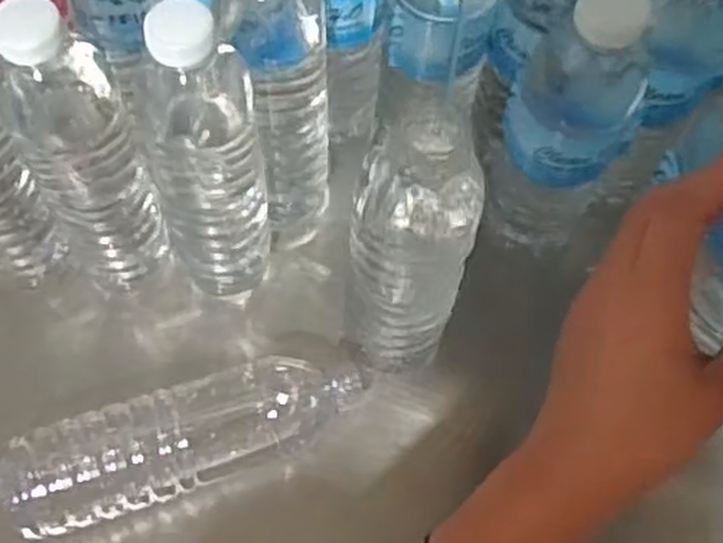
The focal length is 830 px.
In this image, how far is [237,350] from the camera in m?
0.519

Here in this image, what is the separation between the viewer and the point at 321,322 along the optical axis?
539 mm

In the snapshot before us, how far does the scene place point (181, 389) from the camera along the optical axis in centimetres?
48.5

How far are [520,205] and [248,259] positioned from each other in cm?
17.7

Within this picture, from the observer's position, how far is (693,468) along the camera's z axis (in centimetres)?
49.1

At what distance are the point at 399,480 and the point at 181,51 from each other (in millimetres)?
270

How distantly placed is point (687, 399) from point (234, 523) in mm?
254

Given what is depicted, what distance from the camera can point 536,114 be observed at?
1.489 ft

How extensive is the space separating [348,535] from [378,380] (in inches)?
3.78

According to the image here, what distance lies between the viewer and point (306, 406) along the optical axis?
49.2cm

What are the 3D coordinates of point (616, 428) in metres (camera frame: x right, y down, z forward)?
(0.099, 0.062, 0.331)

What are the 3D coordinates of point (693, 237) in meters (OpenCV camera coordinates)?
(0.124, -0.011, 0.325)

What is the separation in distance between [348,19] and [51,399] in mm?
291

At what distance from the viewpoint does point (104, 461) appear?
456mm

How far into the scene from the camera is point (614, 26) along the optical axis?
39.2 centimetres

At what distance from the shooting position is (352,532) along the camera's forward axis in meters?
0.478

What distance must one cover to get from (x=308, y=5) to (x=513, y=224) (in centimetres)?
19.8

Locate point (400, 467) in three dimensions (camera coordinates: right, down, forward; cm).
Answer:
(2.3, 11.8, 49.3)
